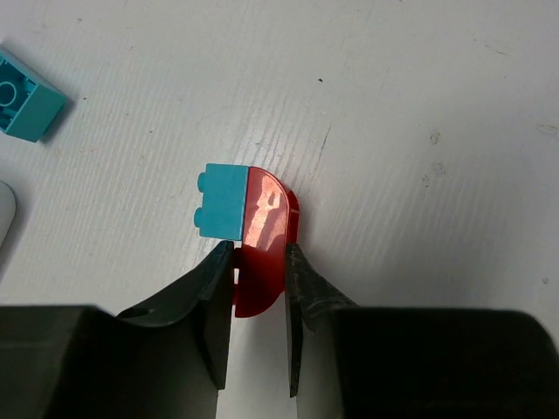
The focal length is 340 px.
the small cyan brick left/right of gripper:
left
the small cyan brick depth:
0.144m
